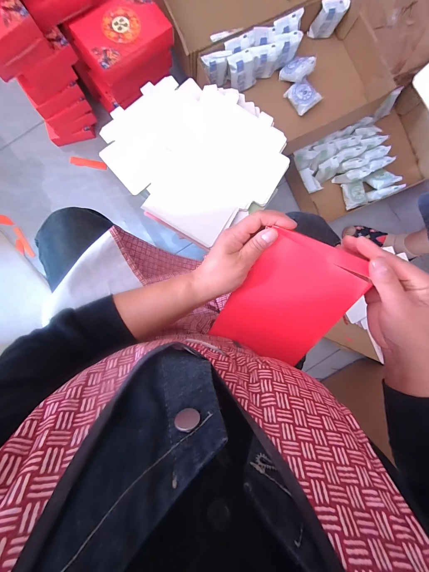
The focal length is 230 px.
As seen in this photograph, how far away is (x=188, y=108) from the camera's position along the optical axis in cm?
57.8

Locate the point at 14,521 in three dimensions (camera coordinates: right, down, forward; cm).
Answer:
(-8.8, 10.3, 10.3)

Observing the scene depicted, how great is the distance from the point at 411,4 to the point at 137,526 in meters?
1.218

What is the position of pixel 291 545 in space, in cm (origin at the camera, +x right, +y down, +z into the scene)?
(4.0, 13.5, 12.2)

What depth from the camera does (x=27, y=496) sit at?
0.110 m

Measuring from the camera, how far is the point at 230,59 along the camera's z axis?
62.8 centimetres

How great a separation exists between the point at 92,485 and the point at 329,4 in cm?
106.8

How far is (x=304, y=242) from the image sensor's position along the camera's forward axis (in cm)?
26.0

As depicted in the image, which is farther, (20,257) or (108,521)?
(20,257)

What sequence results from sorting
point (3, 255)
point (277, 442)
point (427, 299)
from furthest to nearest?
1. point (3, 255)
2. point (427, 299)
3. point (277, 442)

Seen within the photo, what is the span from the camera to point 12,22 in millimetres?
475

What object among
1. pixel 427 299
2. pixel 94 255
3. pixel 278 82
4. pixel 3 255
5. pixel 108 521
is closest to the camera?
pixel 108 521

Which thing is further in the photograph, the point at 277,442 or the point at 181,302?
the point at 181,302

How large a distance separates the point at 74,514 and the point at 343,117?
3.046ft

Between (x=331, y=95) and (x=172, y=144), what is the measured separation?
0.516m

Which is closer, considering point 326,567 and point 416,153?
point 326,567

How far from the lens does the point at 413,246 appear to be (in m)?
0.697

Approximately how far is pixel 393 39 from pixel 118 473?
1.156 m

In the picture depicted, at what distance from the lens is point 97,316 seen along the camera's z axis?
265 millimetres

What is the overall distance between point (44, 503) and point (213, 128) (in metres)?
0.672

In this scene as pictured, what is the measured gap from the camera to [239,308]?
0.334m

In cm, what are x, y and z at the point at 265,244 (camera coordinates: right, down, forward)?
(5.7, -4.7, 26.3)

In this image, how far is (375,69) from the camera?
0.653 m
